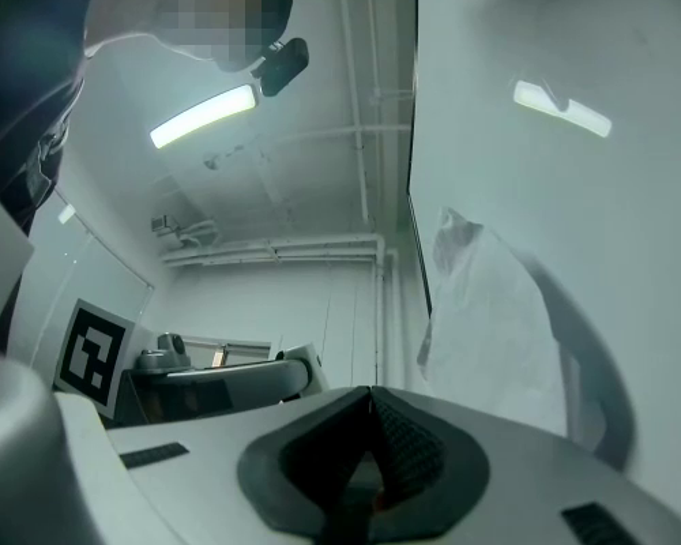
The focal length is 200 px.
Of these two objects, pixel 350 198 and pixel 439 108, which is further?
pixel 350 198

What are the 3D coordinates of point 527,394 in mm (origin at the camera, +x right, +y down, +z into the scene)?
(86, 57, 63)

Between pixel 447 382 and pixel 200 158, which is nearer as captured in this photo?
pixel 447 382

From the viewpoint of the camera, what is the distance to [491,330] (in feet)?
0.342

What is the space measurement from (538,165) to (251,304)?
2.763 meters

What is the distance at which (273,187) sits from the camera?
2.598 meters

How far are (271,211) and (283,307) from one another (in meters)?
1.434

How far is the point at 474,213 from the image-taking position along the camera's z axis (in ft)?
0.521

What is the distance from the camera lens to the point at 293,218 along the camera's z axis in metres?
2.995

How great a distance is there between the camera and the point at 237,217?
305.1 centimetres

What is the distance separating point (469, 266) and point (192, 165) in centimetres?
342.1

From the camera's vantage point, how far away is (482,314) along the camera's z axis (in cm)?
11.5

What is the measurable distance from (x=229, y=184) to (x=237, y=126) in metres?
0.823

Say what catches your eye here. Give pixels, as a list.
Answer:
- strip light [200, 117]

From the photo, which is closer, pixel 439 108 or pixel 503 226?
pixel 503 226

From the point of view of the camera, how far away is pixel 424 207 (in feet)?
1.155

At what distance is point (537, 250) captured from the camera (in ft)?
0.271

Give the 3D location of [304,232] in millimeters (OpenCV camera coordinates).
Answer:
(-520, -575, 2956)
